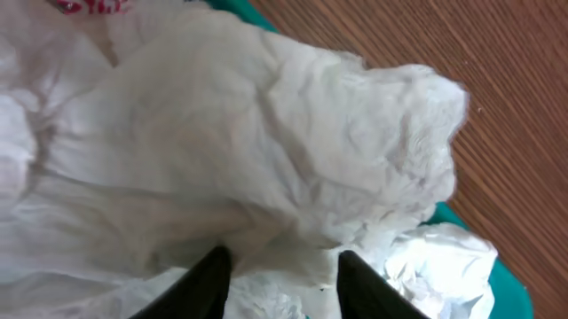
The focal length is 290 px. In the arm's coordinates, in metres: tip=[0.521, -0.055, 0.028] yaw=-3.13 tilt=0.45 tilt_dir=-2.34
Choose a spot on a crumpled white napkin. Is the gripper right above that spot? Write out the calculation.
Crumpled white napkin: pixel (265, 133)
Spot straight below the gripper: (273, 249)
Offset right in the picture ≈ -0.003 m
Offset up in the picture ≈ 0.042 m
Picture right, in the arm's axes = (cos(yaw), sin(yaw)) = (cos(-3.13), sin(-3.13)) = (-1.000, -0.012)
Picture up, in the arm's axes = (-sin(yaw), cos(yaw)) = (0.012, -1.000)
Move = offset right * picture right + offset up * picture up = -0.003 * (-1.000, -0.012) + 0.042 * (0.012, -1.000) = (0.004, -0.042) m
Goal = tip + move = (0.521, -0.055) + (0.004, -0.042) = (0.525, -0.097) m
Length of the move = sqrt(0.004^2 + (-0.042)^2) = 0.042 m
Lined up (within 0.02 m)? 0.042 >= 0.02, so no
